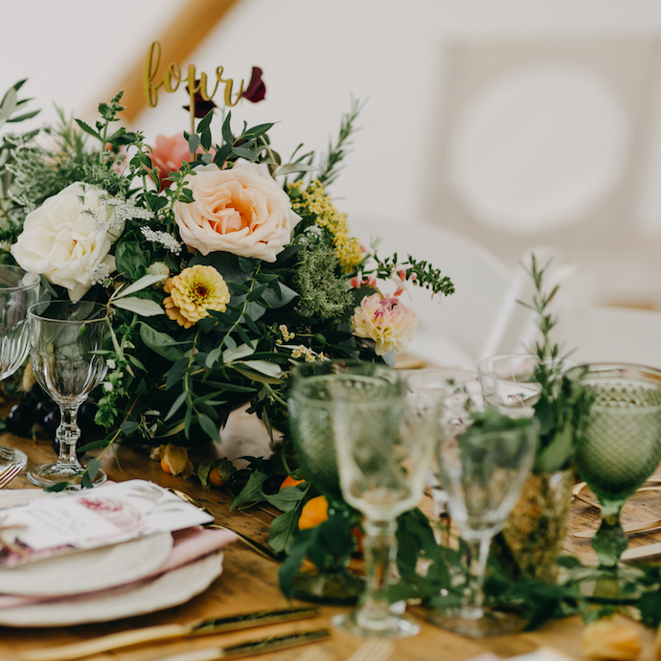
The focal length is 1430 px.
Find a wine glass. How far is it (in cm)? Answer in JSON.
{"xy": [381, 476], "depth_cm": 81.0}
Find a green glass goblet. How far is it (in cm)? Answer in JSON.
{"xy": [324, 467], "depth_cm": 86.4}
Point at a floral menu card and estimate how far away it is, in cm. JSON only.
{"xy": [23, 532], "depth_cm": 88.4}
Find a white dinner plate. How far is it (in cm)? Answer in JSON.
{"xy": [42, 570], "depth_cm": 86.4}
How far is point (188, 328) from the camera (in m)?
1.015
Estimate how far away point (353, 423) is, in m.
0.805
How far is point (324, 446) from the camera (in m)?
0.859
